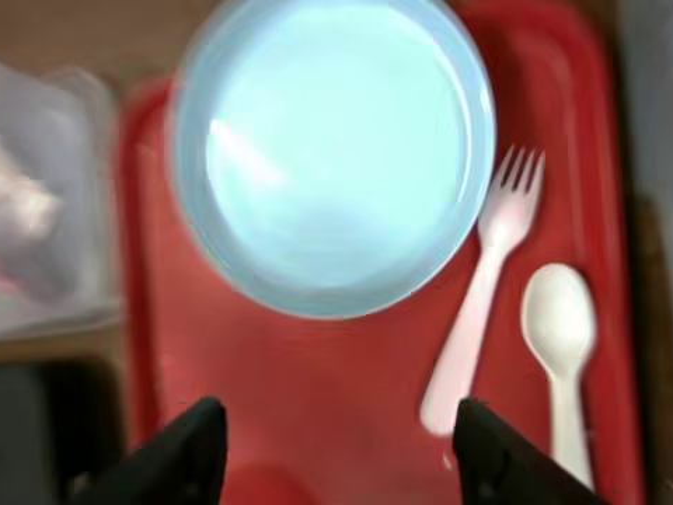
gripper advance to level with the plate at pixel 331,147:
7.6 inches
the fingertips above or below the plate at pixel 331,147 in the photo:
below
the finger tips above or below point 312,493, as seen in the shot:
above
